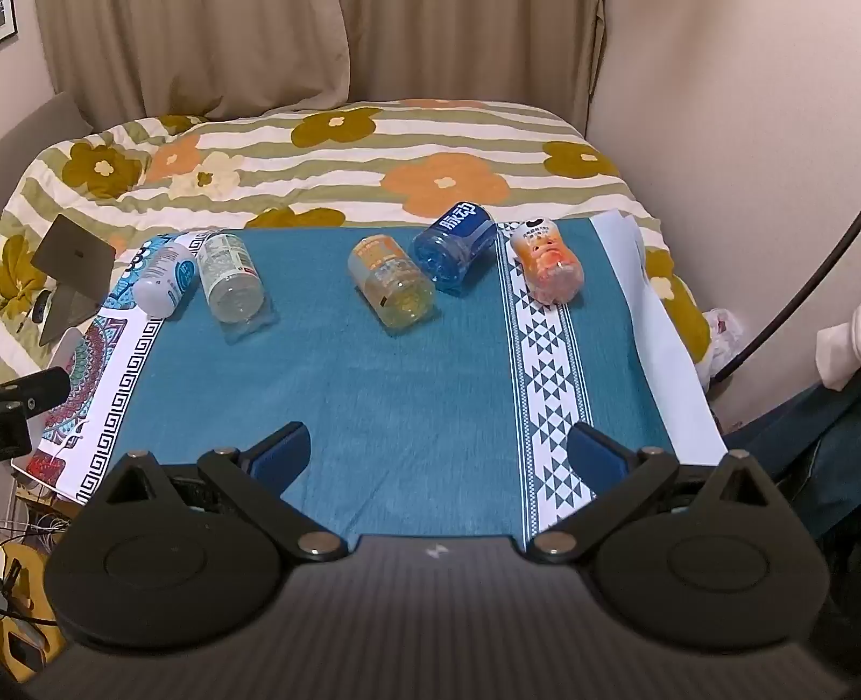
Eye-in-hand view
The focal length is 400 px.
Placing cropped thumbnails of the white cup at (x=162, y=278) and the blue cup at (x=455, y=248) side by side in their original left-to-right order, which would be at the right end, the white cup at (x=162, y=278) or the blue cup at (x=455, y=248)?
The blue cup.
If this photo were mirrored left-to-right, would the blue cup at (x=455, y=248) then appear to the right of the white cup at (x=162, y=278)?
No.
